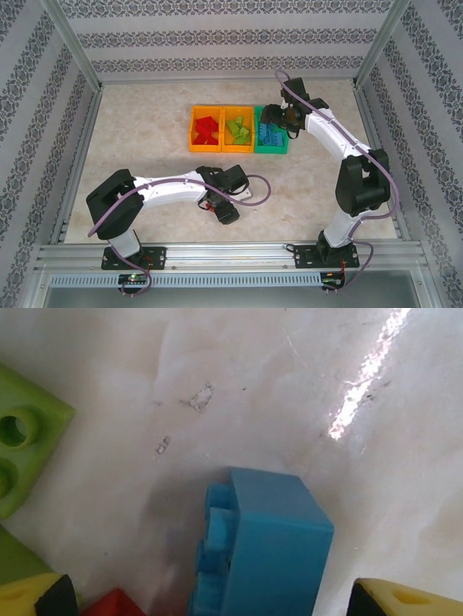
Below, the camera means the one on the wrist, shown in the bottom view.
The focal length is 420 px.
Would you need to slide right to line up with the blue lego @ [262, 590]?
Yes
